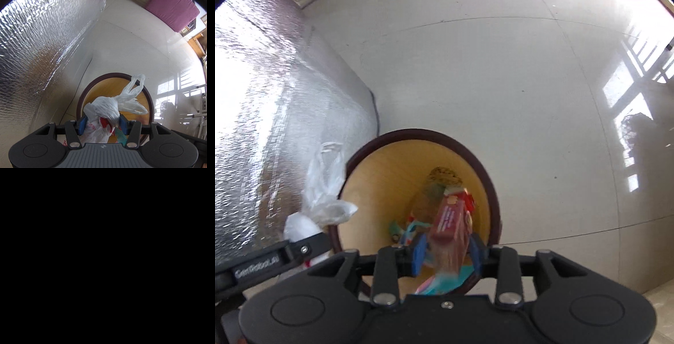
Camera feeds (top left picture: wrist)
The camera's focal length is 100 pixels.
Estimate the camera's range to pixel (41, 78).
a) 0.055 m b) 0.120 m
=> b
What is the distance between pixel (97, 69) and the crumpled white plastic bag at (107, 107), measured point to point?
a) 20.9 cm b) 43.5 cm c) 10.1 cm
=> b
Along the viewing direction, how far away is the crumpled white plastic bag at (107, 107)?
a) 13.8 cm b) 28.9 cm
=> a
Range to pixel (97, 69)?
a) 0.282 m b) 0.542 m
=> b
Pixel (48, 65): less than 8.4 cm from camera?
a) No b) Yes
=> a
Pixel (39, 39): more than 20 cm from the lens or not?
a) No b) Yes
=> a
